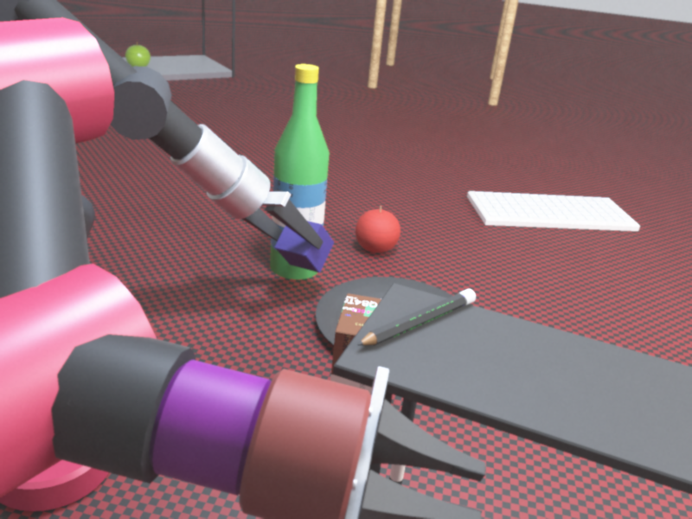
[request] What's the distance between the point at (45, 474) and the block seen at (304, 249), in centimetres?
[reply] 40.7 cm
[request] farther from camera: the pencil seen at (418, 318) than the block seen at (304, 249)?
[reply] no
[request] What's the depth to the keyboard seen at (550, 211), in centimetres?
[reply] 123.5 cm
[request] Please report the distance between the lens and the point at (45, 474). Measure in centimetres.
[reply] 56.1 cm
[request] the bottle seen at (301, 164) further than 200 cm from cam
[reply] no
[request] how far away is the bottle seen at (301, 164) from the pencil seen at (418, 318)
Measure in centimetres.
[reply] 50.5 cm
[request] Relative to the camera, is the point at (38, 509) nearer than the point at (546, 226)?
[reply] yes
